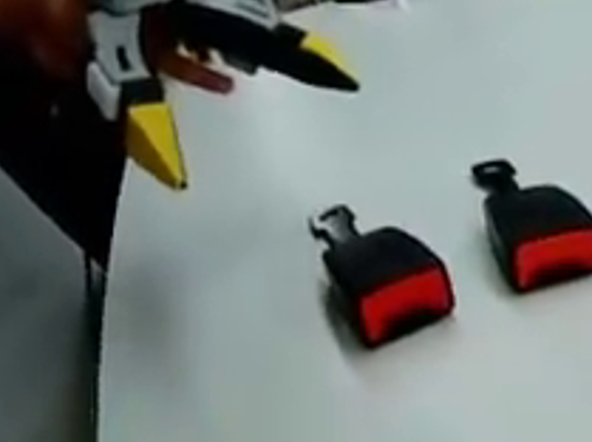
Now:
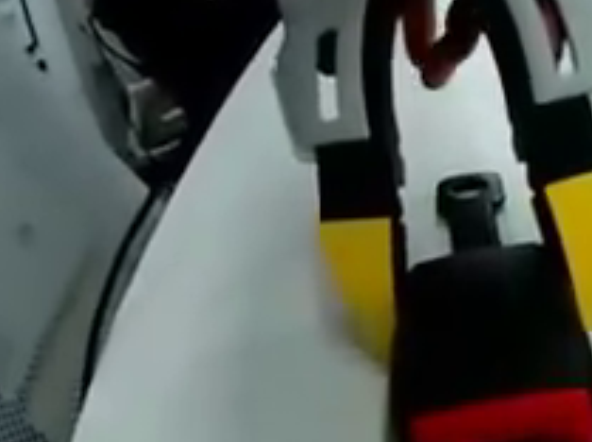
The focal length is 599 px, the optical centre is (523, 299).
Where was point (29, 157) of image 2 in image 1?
[10, 232]
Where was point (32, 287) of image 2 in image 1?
[35, 320]
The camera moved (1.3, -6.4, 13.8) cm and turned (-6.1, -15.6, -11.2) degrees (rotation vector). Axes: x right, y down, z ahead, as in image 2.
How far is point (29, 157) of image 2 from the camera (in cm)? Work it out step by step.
Same point in image 1: (10, 232)
Lens distortion: too large to triangulate
Depth ≈ 21.6 cm
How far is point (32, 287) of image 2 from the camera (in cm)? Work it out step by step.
Same point in image 1: (35, 320)
Lens distortion: too large to triangulate
Depth ≈ 19.9 cm
